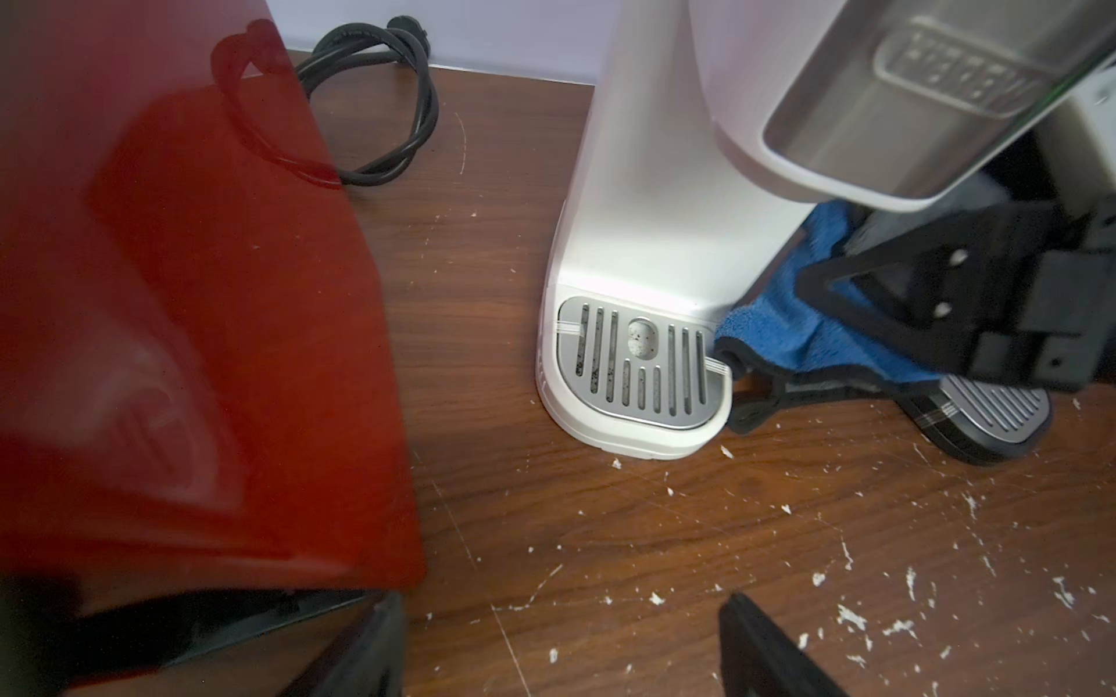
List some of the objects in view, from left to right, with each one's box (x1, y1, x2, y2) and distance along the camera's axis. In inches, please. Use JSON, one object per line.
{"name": "white coffee machine", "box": [536, 0, 1116, 459], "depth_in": 8.6}
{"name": "blue cloth", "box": [716, 200, 940, 383], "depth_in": 8.5}

